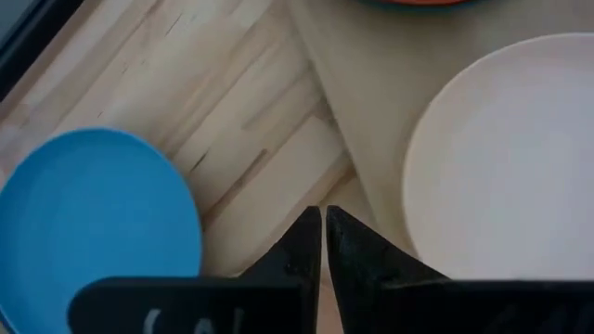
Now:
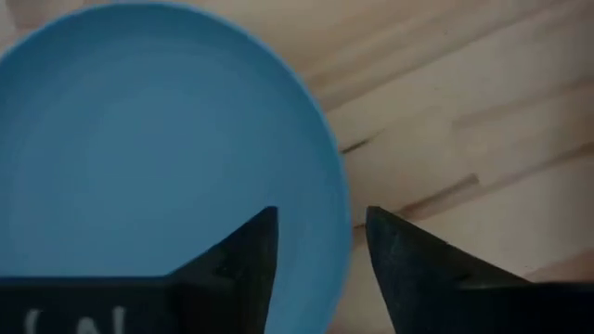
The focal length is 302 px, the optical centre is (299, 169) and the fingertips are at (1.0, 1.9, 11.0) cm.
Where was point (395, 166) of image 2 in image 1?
[223, 162]
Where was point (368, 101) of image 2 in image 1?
[197, 134]
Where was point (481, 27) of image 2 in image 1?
[239, 71]
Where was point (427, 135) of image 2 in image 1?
[233, 139]
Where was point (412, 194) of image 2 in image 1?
[236, 174]
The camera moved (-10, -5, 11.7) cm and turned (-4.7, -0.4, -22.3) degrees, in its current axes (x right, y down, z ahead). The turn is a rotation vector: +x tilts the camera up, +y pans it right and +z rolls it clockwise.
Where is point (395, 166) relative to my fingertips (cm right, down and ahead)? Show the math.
In image 1: (223, 162)
Lens distortion: small
Without the rotation = (223, 162) rotated by (4.7, 0.4, 22.3) degrees = (238, 110)
Disparity in x = 238 - 395 = -157 px
Pixels from centre = 238 - 299 = -61 px
Depth = (focal length * move right - pixels from centre * move ahead) / disparity = (302 * (-10) - (-61) * 11.7) / (-157) = (-3020 - (-713.7)) / (-157) = -2306.3 / (-157) = 14.7 cm
Right of the camera = (x - centre x) * depth / focal length = (395 - 299) * 14.7 / 302 = 4.7 cm
Down from the camera = (y - centre y) * depth / focal length = (166 - 169) * 14.7 / 302 = -0.1 cm
Offset = (right, down, depth) - fingertips = (4.7, -0.1, 14.7) - (1.0, 1.9, 11.0) = (3.7, -2.0, 3.7) cm
Between the fingers? no
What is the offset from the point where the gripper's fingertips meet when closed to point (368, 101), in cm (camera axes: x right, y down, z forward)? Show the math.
In image 1: (197, 134)
Lens distortion: small
Without the rotation = (197, 134) rotated by (4.7, 0.4, 22.3) degrees = (224, 73)
Disparity in x = 224 - 368 = -144 px
Pixels from centre = 224 - 299 = -75 px
Depth = (focal length * move right - pixels from centre * move ahead) / disparity = (302 * (-10) - (-75) * 11.7) / (-144) = (-3020 - (-877.5)) / (-144) = -2142.5 / (-144) = 14.9 cm
Right of the camera = (x - centre x) * depth / focal length = (368 - 299) * 14.9 / 302 = 3.4 cm
Down from the camera = (y - centre y) * depth / focal length = (101 - 169) * 14.9 / 302 = -3.4 cm
Offset = (right, down, depth) - fingertips = (3.4, -3.4, 14.9) - (1.0, 1.9, 11.0) = (2.4, -5.3, 3.9) cm
Between the fingers? no
